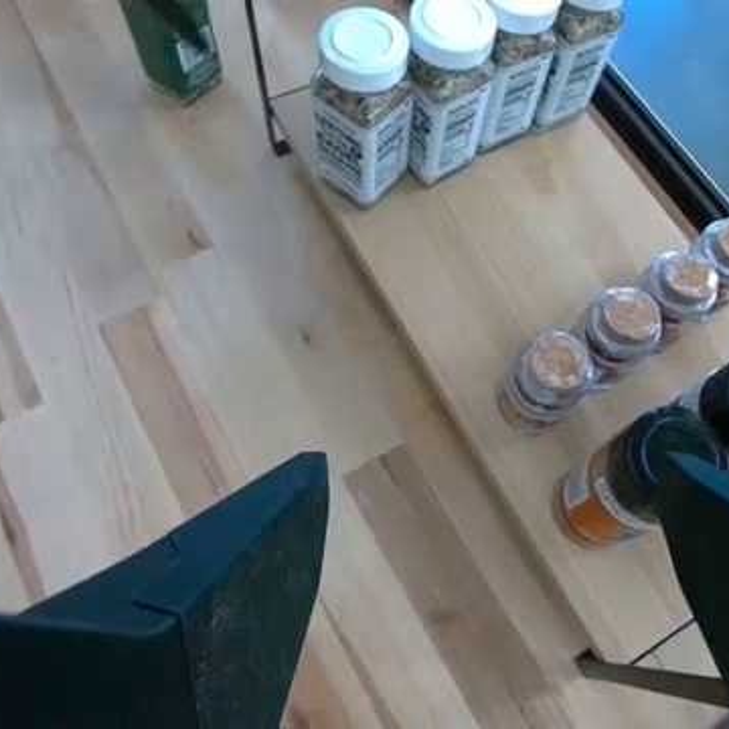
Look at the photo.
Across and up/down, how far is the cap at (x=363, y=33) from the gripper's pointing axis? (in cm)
4.7 centimeters left / 9.7 centimeters up.
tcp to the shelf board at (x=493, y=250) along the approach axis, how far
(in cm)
31.4 centimeters.
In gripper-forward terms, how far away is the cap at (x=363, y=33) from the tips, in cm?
26.4 centimeters.
